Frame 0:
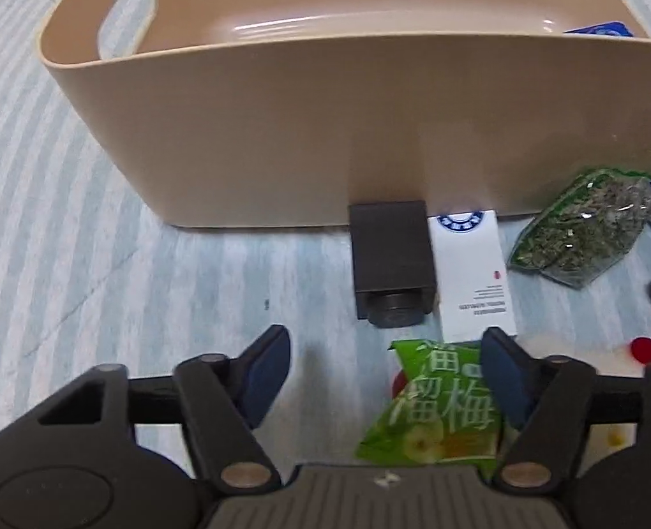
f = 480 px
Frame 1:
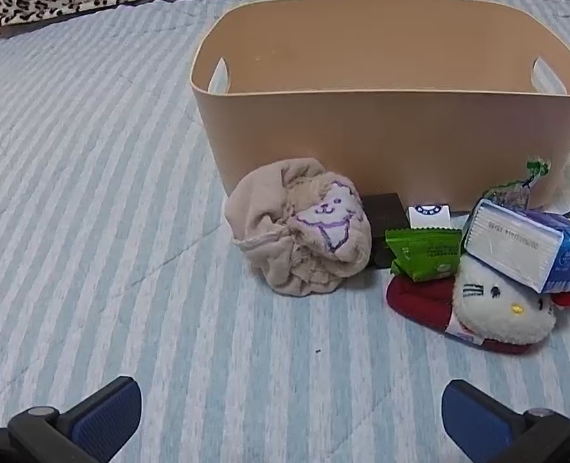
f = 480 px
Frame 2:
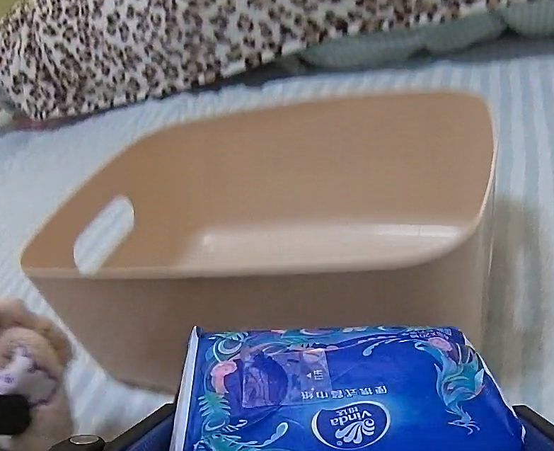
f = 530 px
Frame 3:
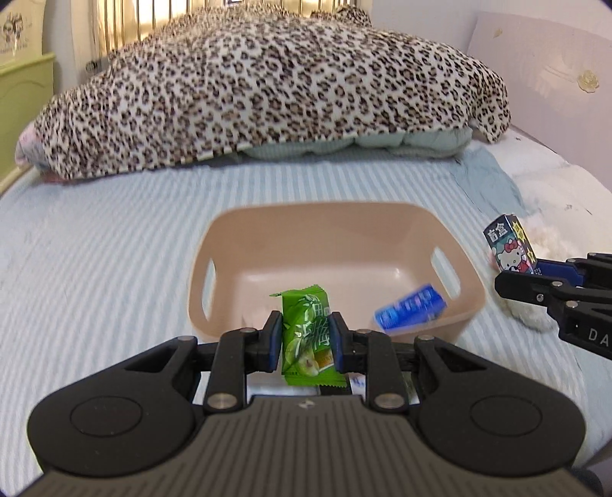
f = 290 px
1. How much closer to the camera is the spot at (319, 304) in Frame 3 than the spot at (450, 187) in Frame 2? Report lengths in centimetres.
23.9
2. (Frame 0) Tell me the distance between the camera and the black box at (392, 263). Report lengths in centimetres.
18.4
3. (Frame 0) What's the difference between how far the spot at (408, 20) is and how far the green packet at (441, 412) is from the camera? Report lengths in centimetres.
15.5
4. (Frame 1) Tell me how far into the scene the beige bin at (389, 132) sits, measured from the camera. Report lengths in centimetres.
30.5
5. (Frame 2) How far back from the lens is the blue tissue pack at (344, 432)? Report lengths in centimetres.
10.4
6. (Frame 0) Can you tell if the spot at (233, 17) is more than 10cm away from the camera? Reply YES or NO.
YES
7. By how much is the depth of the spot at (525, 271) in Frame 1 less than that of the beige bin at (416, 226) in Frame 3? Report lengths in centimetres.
14.0
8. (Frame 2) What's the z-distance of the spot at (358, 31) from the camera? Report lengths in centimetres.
69.9
